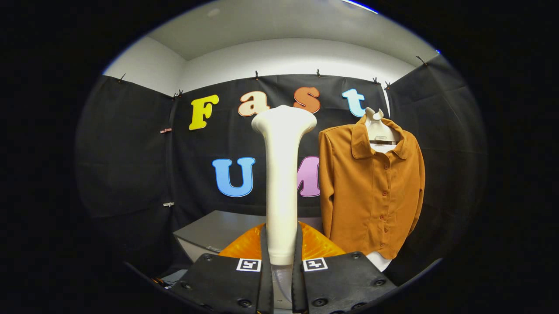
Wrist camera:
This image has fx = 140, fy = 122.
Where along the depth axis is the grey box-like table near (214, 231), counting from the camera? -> 45.2 centimetres.
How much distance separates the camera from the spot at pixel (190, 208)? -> 97.6 centimetres.
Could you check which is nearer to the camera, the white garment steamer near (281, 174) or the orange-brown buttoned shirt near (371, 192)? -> The white garment steamer.
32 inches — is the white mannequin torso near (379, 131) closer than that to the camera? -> Yes.
